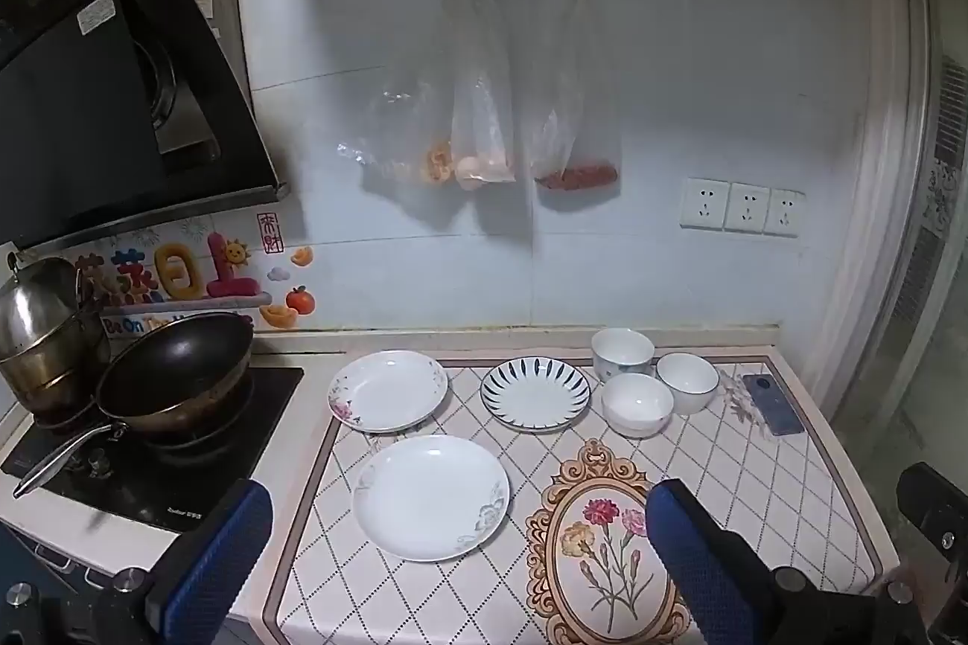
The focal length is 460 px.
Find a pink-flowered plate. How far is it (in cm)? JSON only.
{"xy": [389, 391], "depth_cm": 78.1}
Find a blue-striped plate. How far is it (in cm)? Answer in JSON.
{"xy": [536, 393], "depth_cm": 75.1}
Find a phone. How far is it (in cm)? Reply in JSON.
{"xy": [772, 404], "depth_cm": 66.3}
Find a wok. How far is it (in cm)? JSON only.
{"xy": [175, 376], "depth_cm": 73.3}
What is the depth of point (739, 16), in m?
0.46
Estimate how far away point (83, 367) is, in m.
0.68
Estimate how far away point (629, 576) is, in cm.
46.6
